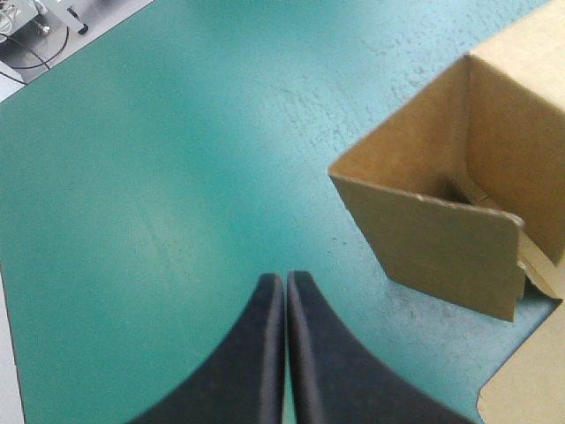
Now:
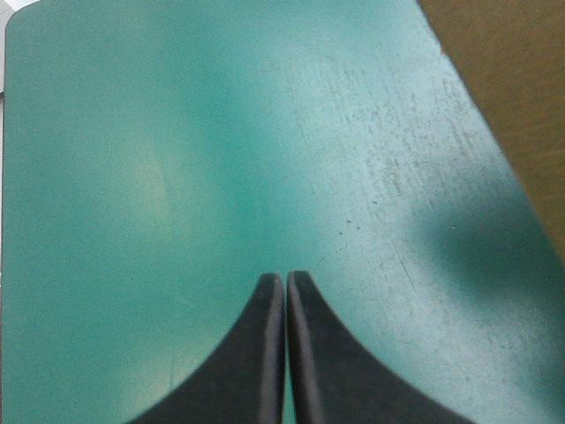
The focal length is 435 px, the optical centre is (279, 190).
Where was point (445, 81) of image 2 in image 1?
[393, 88]
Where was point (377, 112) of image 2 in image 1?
[338, 130]
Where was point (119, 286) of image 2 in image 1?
[129, 351]
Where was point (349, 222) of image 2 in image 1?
[334, 239]
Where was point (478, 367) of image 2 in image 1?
[486, 352]
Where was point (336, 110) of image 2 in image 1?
[300, 137]
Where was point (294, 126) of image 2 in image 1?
[264, 160]
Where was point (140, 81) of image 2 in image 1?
[114, 150]
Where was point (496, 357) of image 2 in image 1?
[501, 339]
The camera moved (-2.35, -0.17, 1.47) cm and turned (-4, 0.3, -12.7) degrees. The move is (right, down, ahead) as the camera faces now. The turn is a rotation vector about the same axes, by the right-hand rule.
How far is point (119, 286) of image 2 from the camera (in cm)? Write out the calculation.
Same point in image 1: (129, 351)
Lens distortion: small
Corrected for the turn = (129, 351) rotated by (4, -0.3, 12.7) degrees = (102, 282)
Parallax in x = 102 − 119 = -17 px
Pixels from centre = 102 − 279 = -177 px
Depth = (focal length × move right − pixels from centre × move ahead) ÷ parallax = (435 × (-2.35) − (-177) × 1.47) ÷ (-17) = (-1022.25 − (-260.19)) ÷ (-17) = -762.06 ÷ (-17) = 44.8 cm
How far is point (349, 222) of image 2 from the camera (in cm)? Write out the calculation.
Same point in image 1: (334, 239)
Lens distortion: small
Corrected for the turn = (334, 239) rotated by (4, -0.3, 12.7) degrees = (323, 219)
Parallax in x = 323 − 349 = -26 px
Pixels from centre = 323 − 279 = 44 px
Depth = (focal length × move right − pixels from centre × move ahead) ÷ parallax = (435 × (-2.35) − 44 × 1.47) ÷ (-26) = (-1022.25 − 64.68) ÷ (-26) = -1086.93 ÷ (-26) = 41.8 cm
